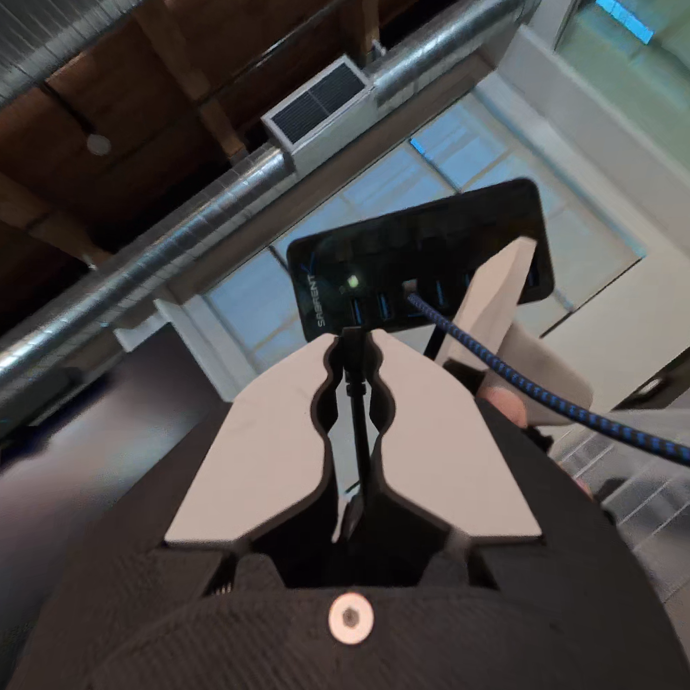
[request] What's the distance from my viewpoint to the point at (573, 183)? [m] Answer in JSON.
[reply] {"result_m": 3.03}
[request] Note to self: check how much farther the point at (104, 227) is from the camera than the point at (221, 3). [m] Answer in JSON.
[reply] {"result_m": 0.67}
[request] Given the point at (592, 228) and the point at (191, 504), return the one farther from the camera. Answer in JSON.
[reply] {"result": "point at (592, 228)"}
